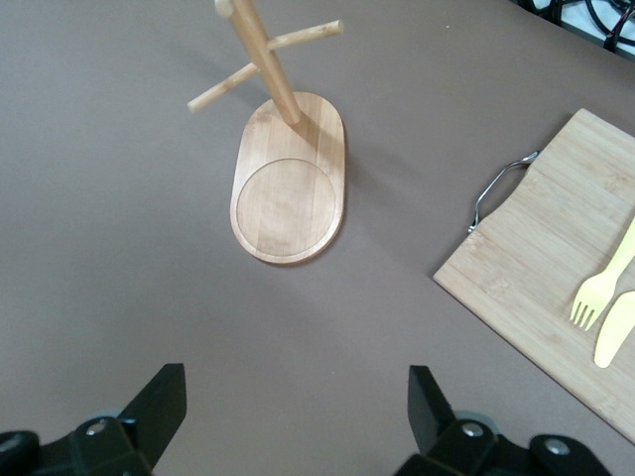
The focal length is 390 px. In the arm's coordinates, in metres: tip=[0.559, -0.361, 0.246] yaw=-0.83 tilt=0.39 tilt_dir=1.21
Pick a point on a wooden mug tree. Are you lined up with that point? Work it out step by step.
Wooden mug tree: at (288, 192)
Where the gripper would land: (356, 361)
Offset right in the image ≈ -0.071 m
Offset up in the image ≈ 0.192 m
Image right, in the arm's axes = (cos(yaw), sin(yaw)) = (cos(-0.83), sin(-0.83)) = (0.675, -0.738)
Image up, in the arm's axes = (-sin(yaw), cos(yaw)) = (0.738, 0.675)
Move = offset right · image right + offset up · image up = -0.071 · (0.675, -0.738) + 0.192 · (0.738, 0.675) = (0.094, 0.182) m
Target = tip + move = (0.559, -0.361) + (0.094, 0.182) = (0.653, -0.179) m
Length of the move = √(0.094² + 0.182²) = 0.205 m
Lined up (within 0.02 m)? 0.205 ≥ 0.02, so no
